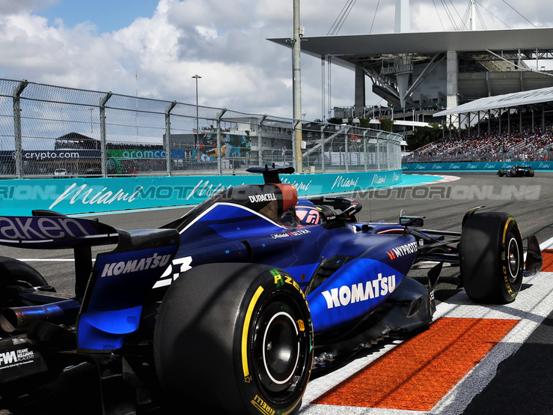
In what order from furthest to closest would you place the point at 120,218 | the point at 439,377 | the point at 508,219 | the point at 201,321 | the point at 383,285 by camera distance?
1. the point at 120,218
2. the point at 508,219
3. the point at 383,285
4. the point at 439,377
5. the point at 201,321

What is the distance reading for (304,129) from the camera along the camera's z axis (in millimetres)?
22098

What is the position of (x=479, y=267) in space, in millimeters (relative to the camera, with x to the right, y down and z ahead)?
(1539, 453, 5122)

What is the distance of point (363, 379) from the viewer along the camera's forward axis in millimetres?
3678

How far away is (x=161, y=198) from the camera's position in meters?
17.0

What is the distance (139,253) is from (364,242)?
6.27ft

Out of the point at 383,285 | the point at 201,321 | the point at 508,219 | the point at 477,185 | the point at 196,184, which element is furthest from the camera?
the point at 477,185

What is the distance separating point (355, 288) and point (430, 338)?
0.78m

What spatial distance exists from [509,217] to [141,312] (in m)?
3.26

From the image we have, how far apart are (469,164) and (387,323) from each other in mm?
58810

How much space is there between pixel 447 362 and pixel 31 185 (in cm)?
1124

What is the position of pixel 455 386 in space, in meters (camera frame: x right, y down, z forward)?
(0.91, 0.91, 3.46)

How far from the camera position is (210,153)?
18.4 meters

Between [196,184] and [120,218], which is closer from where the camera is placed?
[120,218]

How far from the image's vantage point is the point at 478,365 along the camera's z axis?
12.5ft

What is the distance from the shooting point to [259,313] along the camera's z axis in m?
2.94

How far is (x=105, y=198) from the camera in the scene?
612 inches

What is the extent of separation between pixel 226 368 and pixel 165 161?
14.6 metres

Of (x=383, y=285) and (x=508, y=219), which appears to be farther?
(x=508, y=219)

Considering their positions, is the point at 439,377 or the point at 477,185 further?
the point at 477,185

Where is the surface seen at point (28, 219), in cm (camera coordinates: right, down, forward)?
(-103, 5, 297)

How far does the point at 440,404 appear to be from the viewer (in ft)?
10.5

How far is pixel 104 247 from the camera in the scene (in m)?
8.91
